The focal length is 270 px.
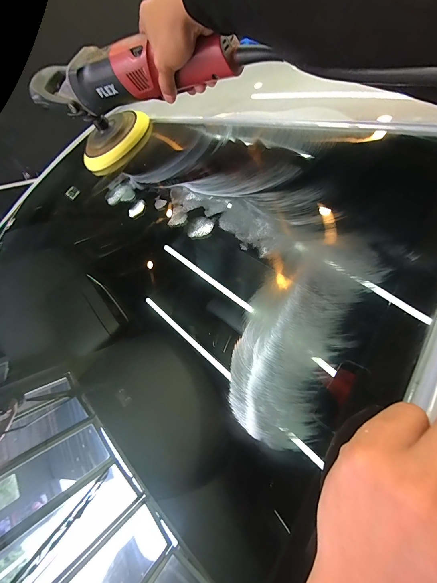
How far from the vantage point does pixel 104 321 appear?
1.920ft

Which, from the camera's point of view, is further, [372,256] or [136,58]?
[136,58]

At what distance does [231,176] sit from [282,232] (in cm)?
11.7

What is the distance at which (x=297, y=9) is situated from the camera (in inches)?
8.85

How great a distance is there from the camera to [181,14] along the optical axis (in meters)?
0.273

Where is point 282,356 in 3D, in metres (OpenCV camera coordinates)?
(0.047, 0.049, 0.203)

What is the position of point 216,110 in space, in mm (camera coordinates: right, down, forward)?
(-3, -327, 493)

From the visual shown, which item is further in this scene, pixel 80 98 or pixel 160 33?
pixel 80 98

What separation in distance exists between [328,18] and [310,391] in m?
0.291

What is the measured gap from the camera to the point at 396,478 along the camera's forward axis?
97 mm

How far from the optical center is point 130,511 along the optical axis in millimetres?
1235

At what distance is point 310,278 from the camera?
221mm

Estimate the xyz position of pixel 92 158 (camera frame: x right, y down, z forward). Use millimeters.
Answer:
(-248, -262, 536)

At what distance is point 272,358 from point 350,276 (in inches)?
3.44

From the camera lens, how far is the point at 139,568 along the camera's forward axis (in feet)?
4.384

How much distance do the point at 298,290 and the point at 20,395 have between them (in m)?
2.373

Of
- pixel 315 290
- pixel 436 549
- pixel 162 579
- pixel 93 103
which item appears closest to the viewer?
pixel 436 549

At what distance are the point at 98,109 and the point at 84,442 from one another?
2343 mm

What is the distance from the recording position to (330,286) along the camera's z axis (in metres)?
0.212

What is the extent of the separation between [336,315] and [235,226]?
13.4 cm

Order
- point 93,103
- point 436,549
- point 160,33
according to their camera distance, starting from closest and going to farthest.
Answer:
point 436,549 < point 160,33 < point 93,103

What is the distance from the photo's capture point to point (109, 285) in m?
1.477
